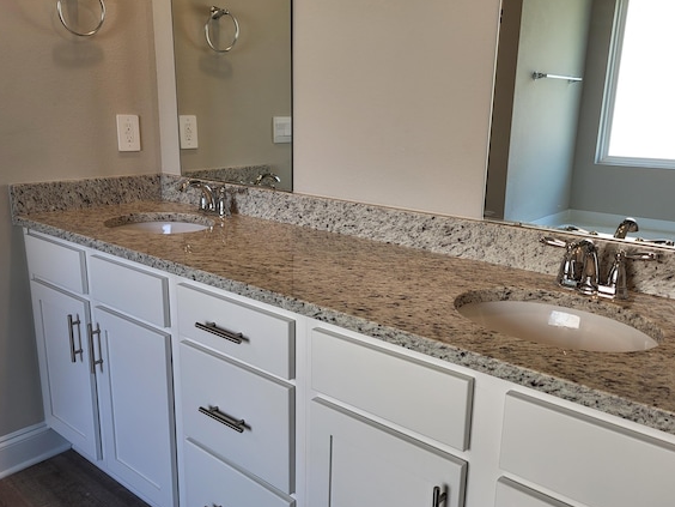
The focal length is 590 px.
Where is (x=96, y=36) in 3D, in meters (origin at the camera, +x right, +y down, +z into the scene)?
(-0.84, -0.75, 2.08)

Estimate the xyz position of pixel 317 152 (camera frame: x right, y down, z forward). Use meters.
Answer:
(-0.06, -0.31, 1.84)

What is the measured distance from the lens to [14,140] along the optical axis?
1930 millimetres

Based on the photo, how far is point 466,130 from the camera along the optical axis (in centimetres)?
149

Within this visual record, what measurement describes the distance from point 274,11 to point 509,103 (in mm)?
856

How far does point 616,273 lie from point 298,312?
669mm

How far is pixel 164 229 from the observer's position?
2115mm

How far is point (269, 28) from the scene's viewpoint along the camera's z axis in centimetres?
189

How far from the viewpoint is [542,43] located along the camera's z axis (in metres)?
1.34

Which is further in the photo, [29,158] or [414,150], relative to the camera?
[29,158]

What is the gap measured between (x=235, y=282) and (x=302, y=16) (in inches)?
36.5

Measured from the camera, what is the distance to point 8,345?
6.63 feet

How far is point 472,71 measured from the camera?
145cm

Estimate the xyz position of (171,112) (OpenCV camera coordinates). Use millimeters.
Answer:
(-628, -535, 2262)

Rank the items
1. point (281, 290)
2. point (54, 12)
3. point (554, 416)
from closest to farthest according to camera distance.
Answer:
point (554, 416), point (281, 290), point (54, 12)

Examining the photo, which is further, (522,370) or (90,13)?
(90,13)

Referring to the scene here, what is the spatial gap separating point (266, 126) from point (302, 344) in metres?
0.98

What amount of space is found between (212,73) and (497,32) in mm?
1126

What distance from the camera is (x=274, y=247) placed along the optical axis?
1.60m

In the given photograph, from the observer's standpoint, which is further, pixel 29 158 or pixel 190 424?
pixel 29 158

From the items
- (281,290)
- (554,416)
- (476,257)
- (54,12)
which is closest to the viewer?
(554,416)

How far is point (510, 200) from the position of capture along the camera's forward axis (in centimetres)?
144

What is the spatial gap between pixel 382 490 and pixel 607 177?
81 centimetres
